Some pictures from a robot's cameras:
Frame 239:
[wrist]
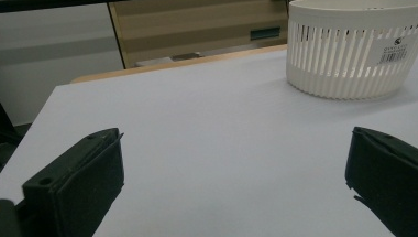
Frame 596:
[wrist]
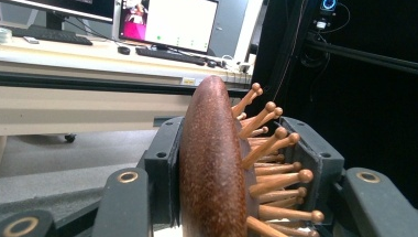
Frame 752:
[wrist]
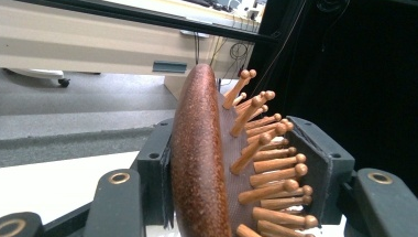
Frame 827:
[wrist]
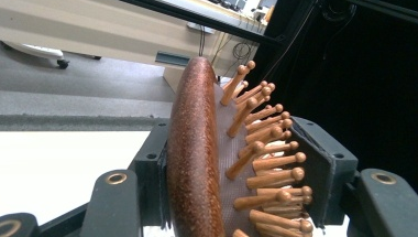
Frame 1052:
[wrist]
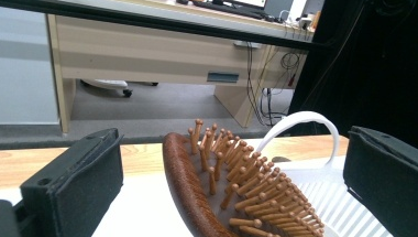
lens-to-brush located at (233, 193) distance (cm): 10.6
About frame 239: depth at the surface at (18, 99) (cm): 129.3
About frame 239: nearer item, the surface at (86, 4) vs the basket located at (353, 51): basket located at (353, 51)
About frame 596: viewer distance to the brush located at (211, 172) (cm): 6.7
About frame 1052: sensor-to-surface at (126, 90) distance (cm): 179.2
